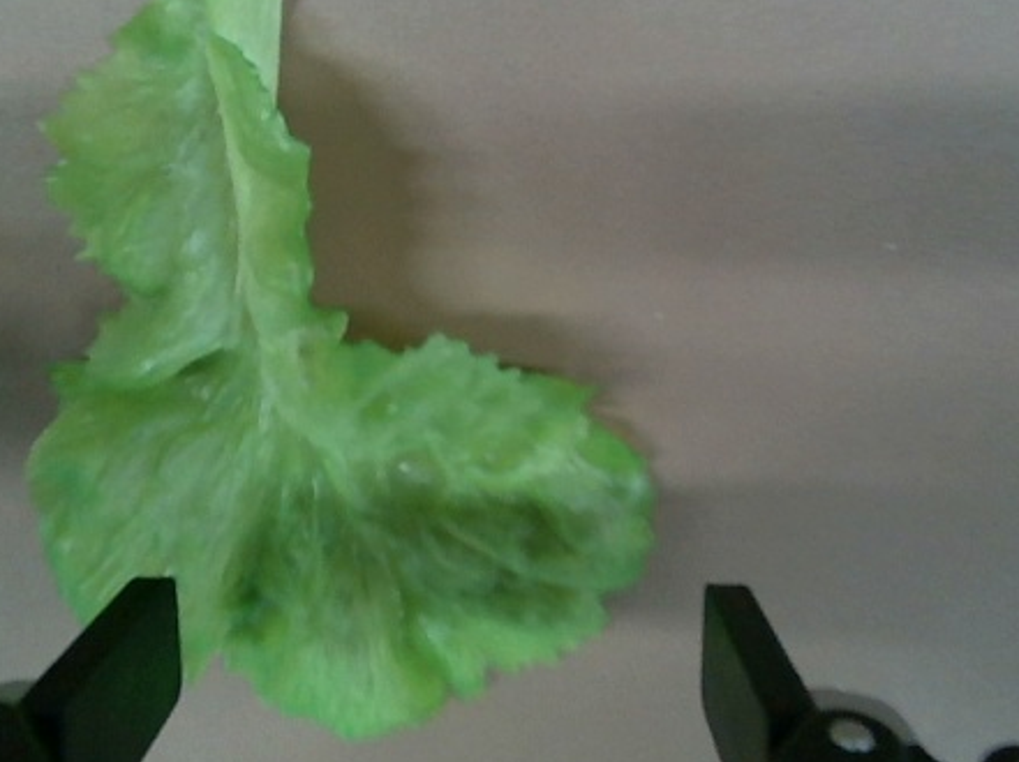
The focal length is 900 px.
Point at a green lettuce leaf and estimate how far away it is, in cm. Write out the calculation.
Pixel: (387, 527)
Edge pixels: (65, 100), (465, 693)
Span in the image = √((465 - 65)² + (693 - 100)²) = 715 px
Real span ≈ 14.9 cm
Distance from the camera = focal length · real span / span in the image = 900 · 14.9 / 715 = 18.8 cm
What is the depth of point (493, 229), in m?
0.169
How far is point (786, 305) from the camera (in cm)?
16.9
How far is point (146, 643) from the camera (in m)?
0.137
